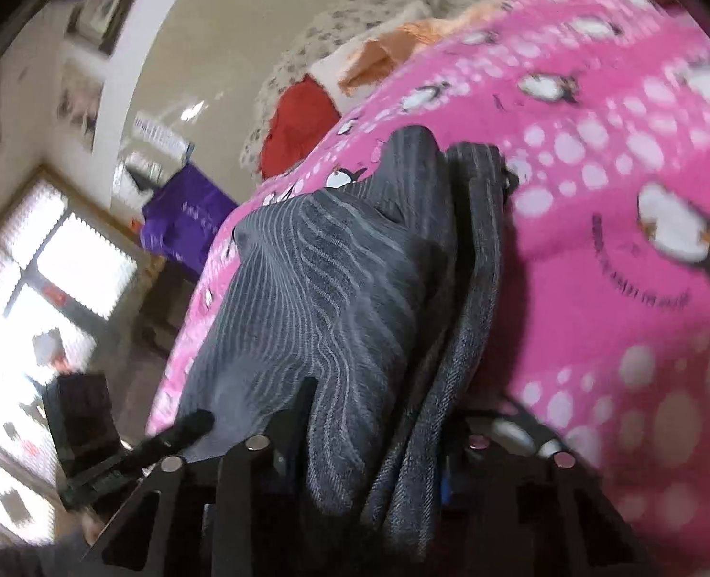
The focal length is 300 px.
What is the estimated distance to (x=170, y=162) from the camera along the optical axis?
1.55m

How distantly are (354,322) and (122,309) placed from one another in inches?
110.52

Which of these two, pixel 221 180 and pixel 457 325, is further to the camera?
pixel 221 180

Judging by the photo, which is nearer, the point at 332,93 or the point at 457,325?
the point at 457,325

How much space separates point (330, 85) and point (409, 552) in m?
0.93

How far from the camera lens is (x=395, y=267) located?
0.10m

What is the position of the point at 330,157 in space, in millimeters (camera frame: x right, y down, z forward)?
(-24, -131, 273)

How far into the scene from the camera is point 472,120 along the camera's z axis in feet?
0.53

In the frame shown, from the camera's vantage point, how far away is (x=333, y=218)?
12.5cm

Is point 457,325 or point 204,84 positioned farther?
point 204,84

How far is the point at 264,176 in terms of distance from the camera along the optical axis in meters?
0.98

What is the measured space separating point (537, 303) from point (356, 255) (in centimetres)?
7.1

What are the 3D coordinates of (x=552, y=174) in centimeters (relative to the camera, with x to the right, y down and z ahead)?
(9.2, -5.6, 10.9)

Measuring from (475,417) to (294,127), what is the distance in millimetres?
941

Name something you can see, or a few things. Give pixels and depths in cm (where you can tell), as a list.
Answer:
- purple bag (186, 217): 76.5 cm
- garment (339, 308)

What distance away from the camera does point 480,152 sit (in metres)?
0.12

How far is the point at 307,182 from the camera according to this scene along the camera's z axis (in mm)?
286

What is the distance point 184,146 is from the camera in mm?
1435
